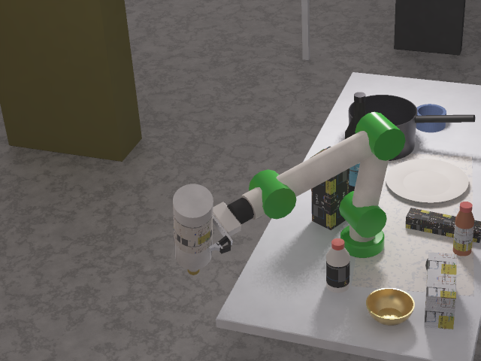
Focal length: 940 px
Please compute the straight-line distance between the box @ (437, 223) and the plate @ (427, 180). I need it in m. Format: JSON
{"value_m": 0.25}
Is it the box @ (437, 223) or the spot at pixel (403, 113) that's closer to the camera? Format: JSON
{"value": "box @ (437, 223)"}
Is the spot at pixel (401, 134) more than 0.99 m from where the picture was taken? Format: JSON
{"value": true}
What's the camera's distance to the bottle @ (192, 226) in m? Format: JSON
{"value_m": 2.05}
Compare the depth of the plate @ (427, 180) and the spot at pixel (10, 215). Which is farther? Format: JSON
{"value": "spot at pixel (10, 215)"}
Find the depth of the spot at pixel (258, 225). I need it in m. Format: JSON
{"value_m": 3.72}
